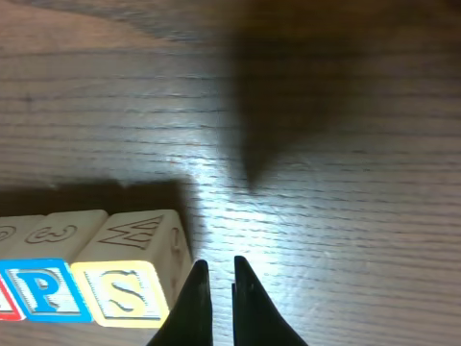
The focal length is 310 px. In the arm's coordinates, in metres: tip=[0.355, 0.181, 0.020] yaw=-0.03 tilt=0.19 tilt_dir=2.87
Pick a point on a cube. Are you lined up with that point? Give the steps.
Cube: pixel (132, 264)
Where the gripper would land: (227, 232)
Offset right in the image ≈ -0.026 m
Offset up in the image ≈ 0.003 m
Image right, in the arm's axes = (cos(yaw), sin(yaw)) = (cos(-0.03), sin(-0.03)) = (1.000, -0.030)
Image up, in the arm's axes = (-sin(yaw), cos(yaw)) = (0.030, 1.000)
Move = offset right * image right + offset up * image up = -0.026 * (1.000, -0.030) + 0.003 * (0.030, 1.000) = (-0.026, 0.004) m
New position = tip + move = (0.355, 0.181) + (-0.026, 0.004) = (0.329, 0.185) m
Distance to move = sqrt((-0.026)^2 + 0.004^2) = 0.026 m
Lined up (within 0.02 m)? 0.026 >= 0.02, so no
